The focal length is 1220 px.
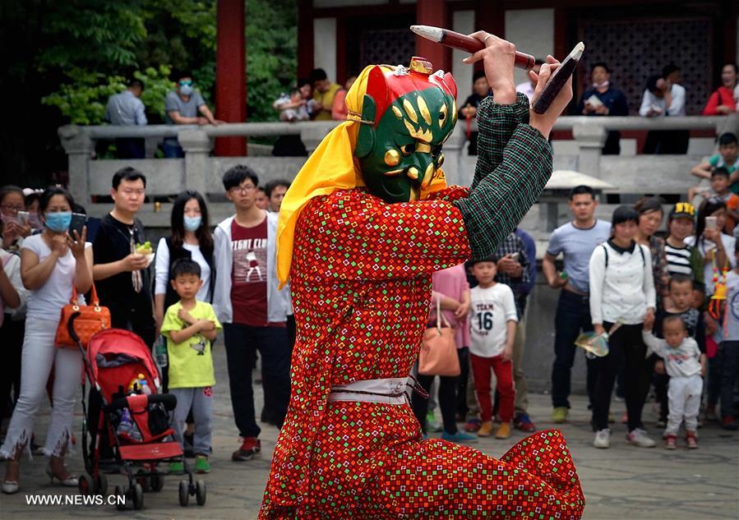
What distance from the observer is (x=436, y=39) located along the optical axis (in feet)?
11.6

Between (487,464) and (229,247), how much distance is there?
5089mm

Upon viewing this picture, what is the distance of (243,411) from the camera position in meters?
8.24

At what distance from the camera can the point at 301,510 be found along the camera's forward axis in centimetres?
359

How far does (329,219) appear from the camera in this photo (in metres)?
3.56

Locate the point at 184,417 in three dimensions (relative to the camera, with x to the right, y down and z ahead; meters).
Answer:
(-1.19, 1.01, 7.86)

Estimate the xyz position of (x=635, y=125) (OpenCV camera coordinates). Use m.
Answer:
(2.87, -1.45, 13.19)

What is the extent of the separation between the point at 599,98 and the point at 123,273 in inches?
299

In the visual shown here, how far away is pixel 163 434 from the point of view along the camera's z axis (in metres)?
7.11

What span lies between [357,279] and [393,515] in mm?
682

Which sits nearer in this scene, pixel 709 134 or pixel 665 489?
pixel 665 489

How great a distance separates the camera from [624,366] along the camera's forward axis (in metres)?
9.37

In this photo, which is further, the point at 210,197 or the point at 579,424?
the point at 210,197

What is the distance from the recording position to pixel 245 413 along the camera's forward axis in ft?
27.1

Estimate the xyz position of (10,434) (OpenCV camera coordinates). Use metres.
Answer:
(-2.14, 1.04, 7.28)

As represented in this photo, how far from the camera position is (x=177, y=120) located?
1519 cm

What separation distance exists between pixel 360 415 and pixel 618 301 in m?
5.99

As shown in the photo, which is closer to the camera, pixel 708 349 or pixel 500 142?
pixel 500 142

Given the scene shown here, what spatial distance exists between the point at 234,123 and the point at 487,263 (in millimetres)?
6725

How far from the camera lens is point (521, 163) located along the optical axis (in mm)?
3498

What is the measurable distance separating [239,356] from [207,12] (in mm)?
15771

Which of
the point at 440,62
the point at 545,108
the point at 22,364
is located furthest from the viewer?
the point at 440,62

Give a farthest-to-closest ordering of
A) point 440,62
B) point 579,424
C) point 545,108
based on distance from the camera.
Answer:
point 440,62
point 579,424
point 545,108
